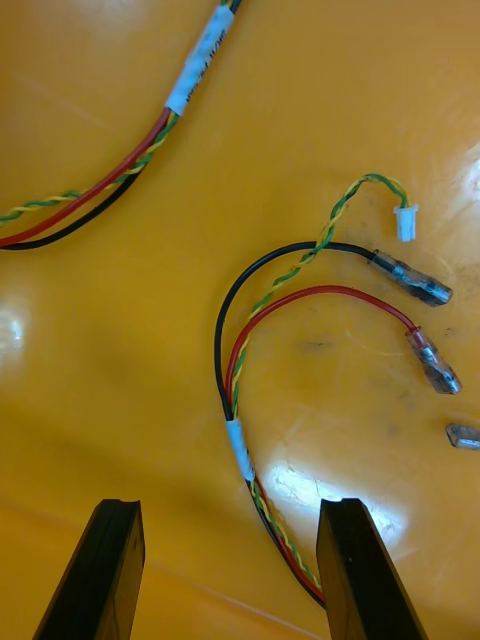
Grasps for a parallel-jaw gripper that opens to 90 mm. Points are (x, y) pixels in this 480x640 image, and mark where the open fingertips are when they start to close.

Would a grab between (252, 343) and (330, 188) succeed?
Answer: No

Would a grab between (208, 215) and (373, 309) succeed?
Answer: Yes

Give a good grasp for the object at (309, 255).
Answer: [[250, 242], [322, 300]]

